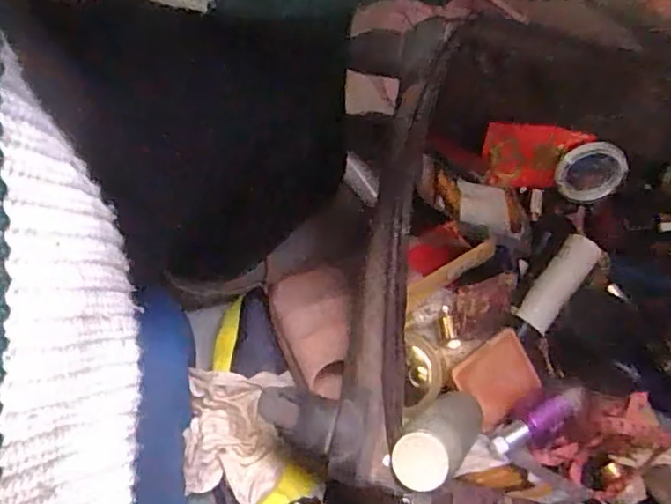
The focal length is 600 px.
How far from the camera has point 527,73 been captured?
563 mm

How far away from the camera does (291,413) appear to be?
1.430 feet

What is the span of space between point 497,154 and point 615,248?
0.537ft

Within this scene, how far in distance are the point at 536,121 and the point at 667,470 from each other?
356mm

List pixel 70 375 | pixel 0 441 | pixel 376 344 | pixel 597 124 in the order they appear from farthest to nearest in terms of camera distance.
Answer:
1. pixel 597 124
2. pixel 376 344
3. pixel 70 375
4. pixel 0 441

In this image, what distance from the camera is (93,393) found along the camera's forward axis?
0.763 ft

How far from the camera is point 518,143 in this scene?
623mm

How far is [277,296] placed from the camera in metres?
0.616

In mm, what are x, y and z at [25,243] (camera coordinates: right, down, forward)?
(-102, -3, 197)

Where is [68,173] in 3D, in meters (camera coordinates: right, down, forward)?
(-0.101, -0.030, 0.226)

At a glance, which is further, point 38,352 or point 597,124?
point 597,124

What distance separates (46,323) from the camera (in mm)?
205

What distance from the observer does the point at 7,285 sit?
19.0cm

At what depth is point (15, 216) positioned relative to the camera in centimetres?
19.4

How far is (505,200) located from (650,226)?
0.163 metres

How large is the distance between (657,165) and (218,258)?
457mm

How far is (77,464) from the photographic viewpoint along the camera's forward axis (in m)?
0.227

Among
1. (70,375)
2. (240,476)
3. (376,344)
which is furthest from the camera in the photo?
(240,476)

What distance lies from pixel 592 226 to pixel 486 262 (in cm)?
13.4

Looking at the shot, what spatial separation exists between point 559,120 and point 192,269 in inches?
15.62

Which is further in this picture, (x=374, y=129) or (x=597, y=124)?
(x=374, y=129)

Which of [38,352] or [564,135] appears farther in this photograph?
[564,135]

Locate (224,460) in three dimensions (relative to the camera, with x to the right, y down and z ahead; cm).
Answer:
(-10.1, 18.9, 54.4)
